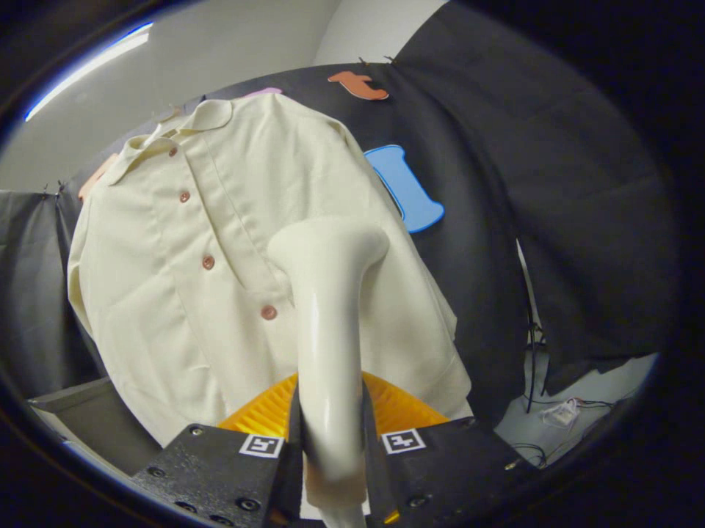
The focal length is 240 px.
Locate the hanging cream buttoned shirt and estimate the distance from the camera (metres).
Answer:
(181, 293), 0.190 metres

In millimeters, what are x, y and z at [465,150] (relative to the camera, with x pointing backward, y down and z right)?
(-638, -423, 375)

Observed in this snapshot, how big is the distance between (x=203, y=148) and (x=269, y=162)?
10.7 cm

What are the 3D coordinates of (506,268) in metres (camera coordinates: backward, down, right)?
(-0.638, 0.011, 0.479)

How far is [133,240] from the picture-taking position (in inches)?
7.52

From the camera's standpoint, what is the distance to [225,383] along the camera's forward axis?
0.568 feet

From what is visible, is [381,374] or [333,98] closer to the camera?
[381,374]

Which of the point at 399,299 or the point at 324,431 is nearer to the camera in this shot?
the point at 324,431

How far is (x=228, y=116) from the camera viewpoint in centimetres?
25.4

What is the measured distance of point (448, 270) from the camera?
60.2 centimetres

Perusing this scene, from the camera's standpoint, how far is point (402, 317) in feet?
0.65

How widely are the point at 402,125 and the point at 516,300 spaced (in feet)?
2.54

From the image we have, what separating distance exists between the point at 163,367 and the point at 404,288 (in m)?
0.26

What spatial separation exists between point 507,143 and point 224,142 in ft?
2.63

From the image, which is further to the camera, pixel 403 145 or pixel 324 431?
pixel 403 145

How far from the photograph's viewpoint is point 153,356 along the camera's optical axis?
0.541 ft

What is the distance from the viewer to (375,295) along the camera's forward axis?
0.20 metres

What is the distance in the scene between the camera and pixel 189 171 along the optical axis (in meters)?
0.22

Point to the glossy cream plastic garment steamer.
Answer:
[327, 293]
